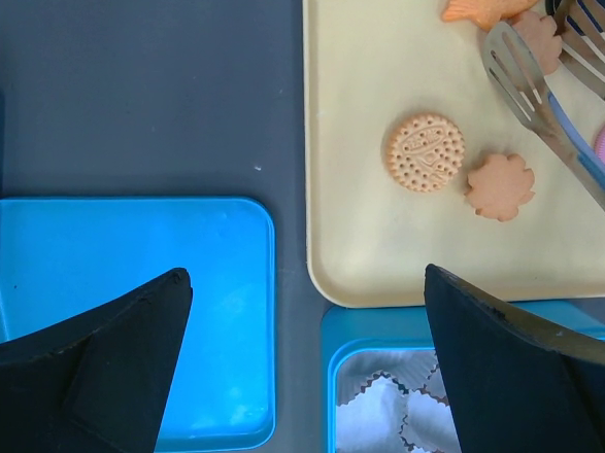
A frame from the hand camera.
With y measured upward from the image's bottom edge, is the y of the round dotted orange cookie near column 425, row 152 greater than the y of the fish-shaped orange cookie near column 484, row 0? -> no
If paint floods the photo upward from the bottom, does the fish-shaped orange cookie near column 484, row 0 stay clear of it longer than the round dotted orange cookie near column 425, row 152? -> yes
